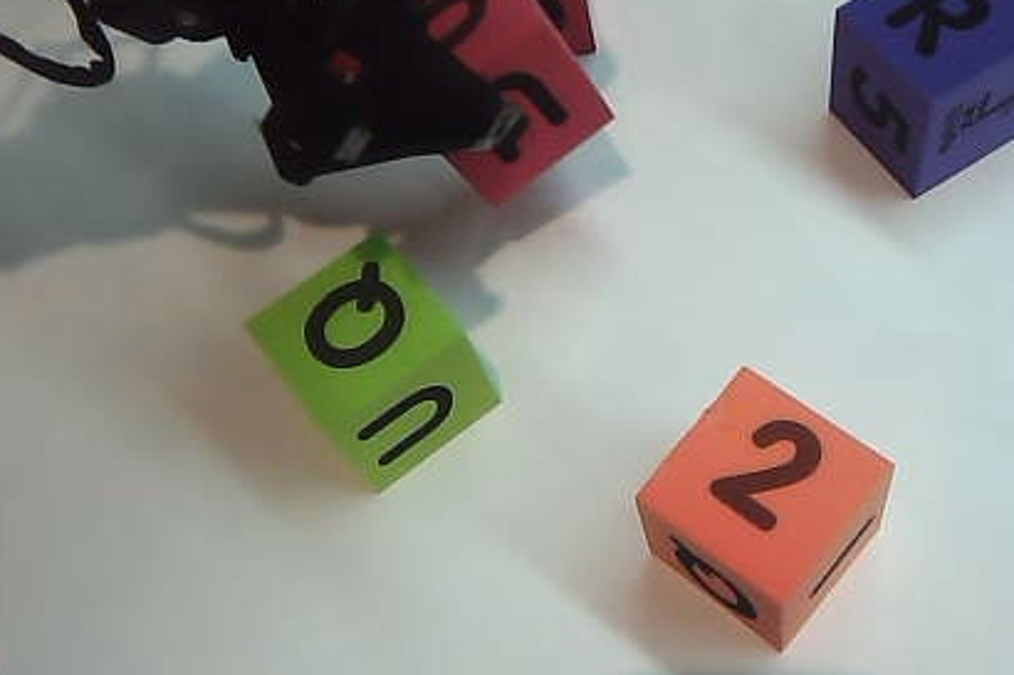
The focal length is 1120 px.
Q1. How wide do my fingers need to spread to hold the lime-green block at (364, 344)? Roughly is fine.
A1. 2 inches

